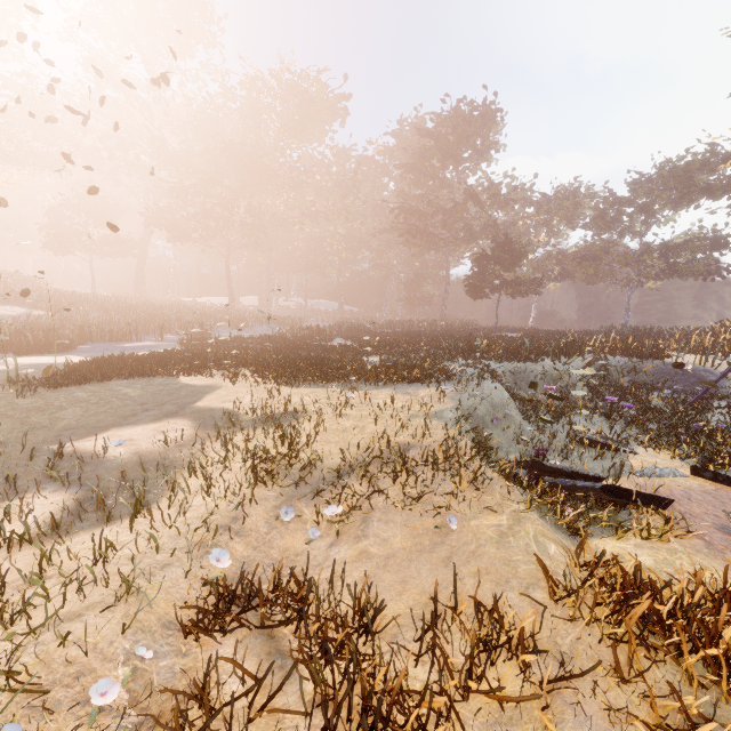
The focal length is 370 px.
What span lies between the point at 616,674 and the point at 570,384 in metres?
12.6

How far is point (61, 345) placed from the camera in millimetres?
17438

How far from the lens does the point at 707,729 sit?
2.20 meters

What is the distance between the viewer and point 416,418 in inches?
305

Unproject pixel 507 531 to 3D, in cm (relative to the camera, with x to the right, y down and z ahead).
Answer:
(186, 218, 479)

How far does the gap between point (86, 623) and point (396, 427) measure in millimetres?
5271

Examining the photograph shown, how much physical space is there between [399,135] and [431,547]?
72242mm

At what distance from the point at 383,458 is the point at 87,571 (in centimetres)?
391

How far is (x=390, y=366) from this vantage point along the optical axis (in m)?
12.1

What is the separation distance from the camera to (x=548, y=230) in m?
50.9

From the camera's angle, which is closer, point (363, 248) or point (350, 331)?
point (350, 331)

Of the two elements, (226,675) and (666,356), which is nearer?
(226,675)

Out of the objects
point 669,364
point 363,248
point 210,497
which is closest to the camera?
point 210,497

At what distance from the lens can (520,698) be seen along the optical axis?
8.23ft

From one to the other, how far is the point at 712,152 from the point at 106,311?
5480cm

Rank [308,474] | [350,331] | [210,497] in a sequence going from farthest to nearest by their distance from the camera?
[350,331] → [308,474] → [210,497]

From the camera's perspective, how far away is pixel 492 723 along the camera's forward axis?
2.60 meters

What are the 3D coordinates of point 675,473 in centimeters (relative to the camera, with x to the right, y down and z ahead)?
(619, 215, 730)

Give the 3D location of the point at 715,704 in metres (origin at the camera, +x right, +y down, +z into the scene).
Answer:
(2.49, 2.41, 2.60)

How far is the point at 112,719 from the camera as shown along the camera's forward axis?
105 inches

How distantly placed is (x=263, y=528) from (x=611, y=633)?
3.86 meters

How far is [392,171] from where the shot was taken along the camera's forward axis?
66.1 meters

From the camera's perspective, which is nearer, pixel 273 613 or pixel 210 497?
pixel 273 613
